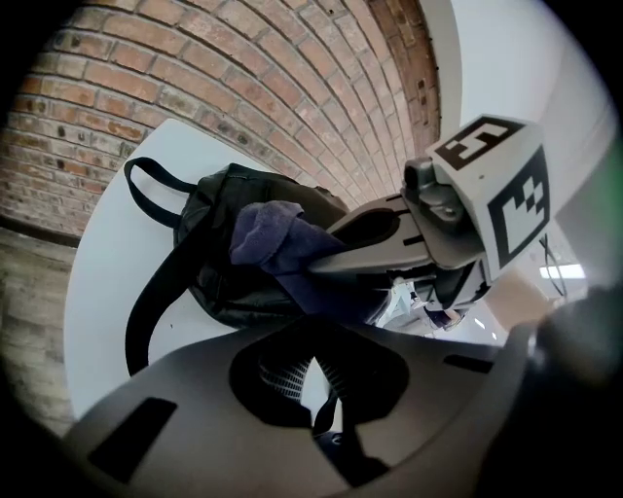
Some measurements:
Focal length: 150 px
Looking at this photo, what's the depth of the point at <395, 127>, in m? Answer: 0.446 m
Is the point at <242, 204> more remote from the camera than the point at <371, 155>? Answer: No
Looking at this photo, what's the depth of the point at <292, 230>, in m? Answer: 0.112 m
How much farther into the scene does the point at <323, 149> lie than the point at <339, 214>, in m? Answer: 0.208 m
Guess how far the point at <248, 192> is from the lens. Give it in m. Answer: 0.227 m
Taking depth into account, what's the distance between the point at <292, 230> and the point at <242, 204>, in m? Answer: 0.138 m
Find the distance between the point at <248, 192> and the point at <339, 214>. Give it in m. Answer: 0.160 m
